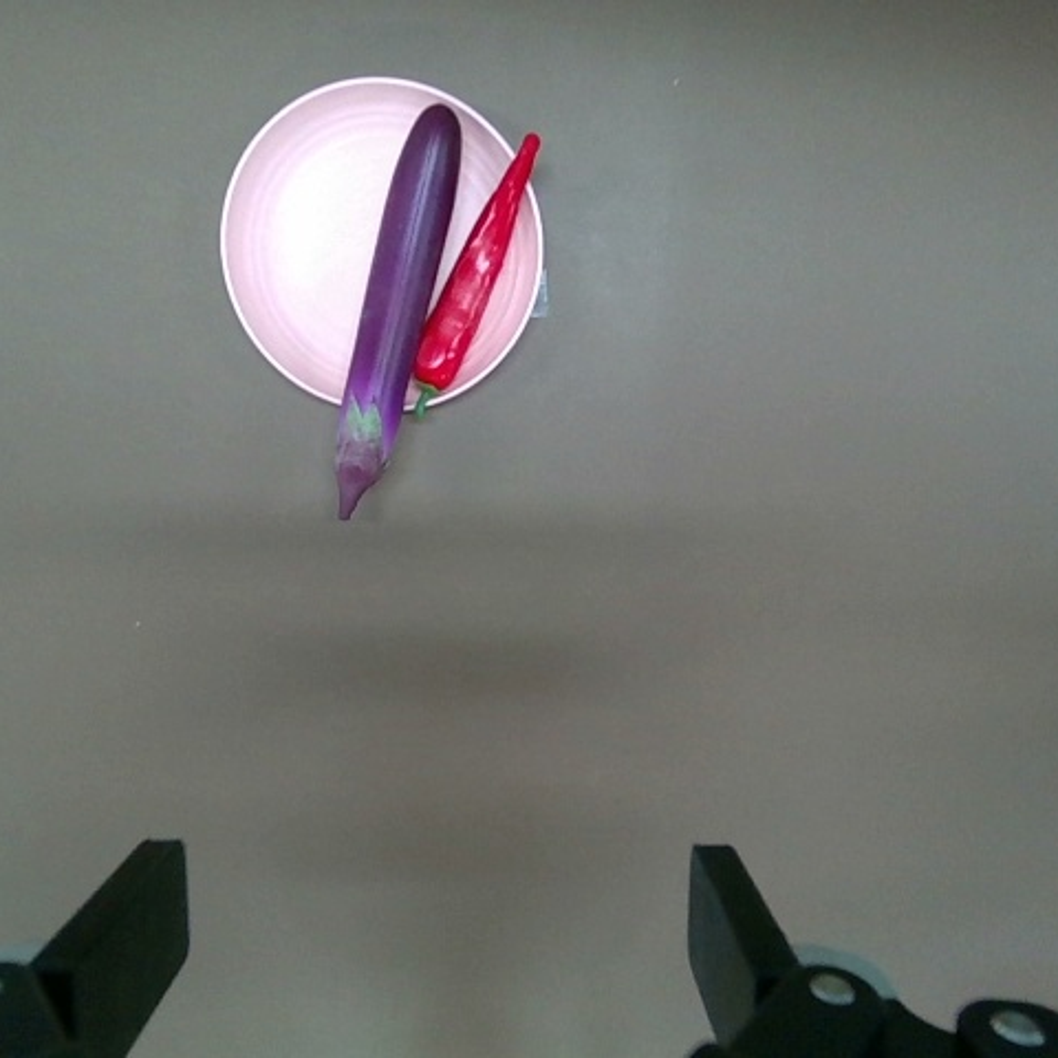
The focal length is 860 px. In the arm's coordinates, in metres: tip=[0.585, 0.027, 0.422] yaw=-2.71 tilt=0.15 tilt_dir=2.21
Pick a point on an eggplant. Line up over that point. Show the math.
Eggplant: pixel (417, 208)
Where the gripper would land: (460, 485)
Error right in the picture ≈ -0.021 m
Error up in the picture ≈ 0.172 m
Picture right, in the arm's axes = (cos(yaw), sin(yaw)) = (cos(-2.71), sin(-2.71)) = (-0.908, -0.418)
Picture up, in the arm's axes = (-sin(yaw), cos(yaw)) = (0.418, -0.908)
Move = error right × picture right + error up × picture up = -0.021 × (-0.908, -0.418) + 0.172 × (0.418, -0.908) = (0.091, -0.147) m
Target = tip + move = (0.585, 0.027) + (0.091, -0.147) = (0.676, -0.120) m
Distance to move = √(0.091² + (-0.147)²) = 0.173 m
Lined up before the move (within 0.02 m)? 0.173 ≥ 0.02, so no
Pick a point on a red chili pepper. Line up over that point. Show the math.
Red chili pepper: pixel (452, 325)
Where the gripper would land: (460, 485)
Error right in the picture ≈ -0.002 m
Error up in the picture ≈ 0.106 m
Picture right, in the arm's axes = (cos(yaw), sin(yaw)) = (cos(-2.71), sin(-2.71)) = (-0.908, -0.418)
Picture up, in the arm's axes = (-sin(yaw), cos(yaw)) = (0.418, -0.908)
Move = error right × picture right + error up × picture up = -0.002 × (-0.908, -0.418) + 0.106 × (0.418, -0.908) = (0.046, -0.095) m
Target = tip + move = (0.585, 0.027) + (0.046, -0.095) = (0.631, -0.068) m
Distance to move = √(0.046² + (-0.095)²) = 0.106 m
Lined up before the move (within 0.02 m)? 0.106 ≥ 0.02, so no
